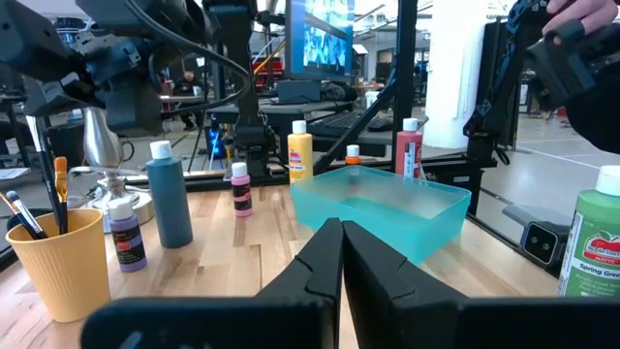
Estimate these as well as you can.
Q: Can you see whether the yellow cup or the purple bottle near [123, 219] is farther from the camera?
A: The purple bottle.
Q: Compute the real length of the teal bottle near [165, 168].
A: 168 millimetres.
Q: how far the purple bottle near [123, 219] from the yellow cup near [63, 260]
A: 101 millimetres.
